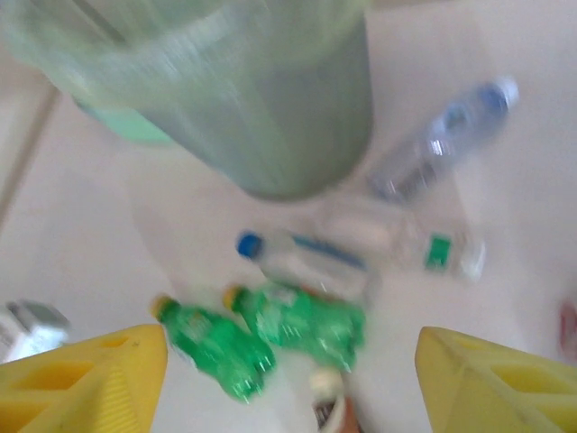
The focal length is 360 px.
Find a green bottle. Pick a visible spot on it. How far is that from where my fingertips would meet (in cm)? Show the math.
Where the fingertips would meet: pixel (291, 343), depth ≈ 9.4 cm
Green bottle: pixel (231, 355), depth ≈ 35.2 cm
Forward = object depth - fingertip depth = 35.2 - 9.4 = 25.8 cm
Right of the fingertips ≈ -5.7 cm
Down from the fingertips ≈ 10.5 cm
Distance = √(forward² + right² + down²) = √(25.8² + (-5.7)² + 10.5²) = 28.4 cm
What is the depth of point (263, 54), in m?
0.20
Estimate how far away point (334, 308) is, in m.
0.34
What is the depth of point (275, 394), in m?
0.38
